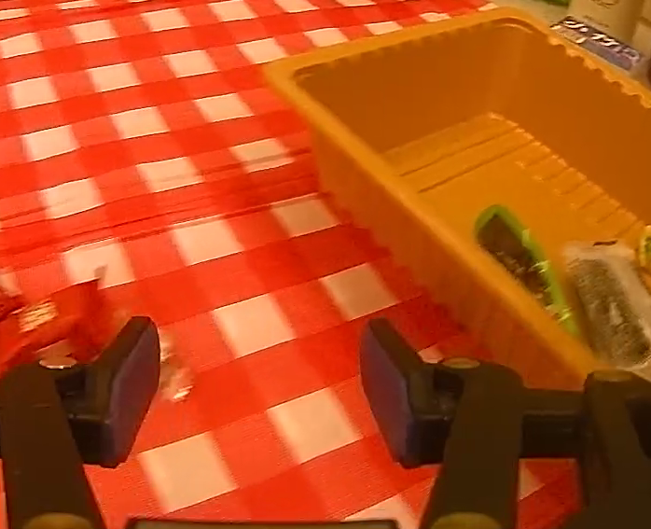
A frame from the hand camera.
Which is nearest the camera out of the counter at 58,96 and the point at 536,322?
The point at 536,322
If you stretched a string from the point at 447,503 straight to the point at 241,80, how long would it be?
16.1in
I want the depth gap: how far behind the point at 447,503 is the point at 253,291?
9.9in
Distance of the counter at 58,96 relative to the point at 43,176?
3.2in
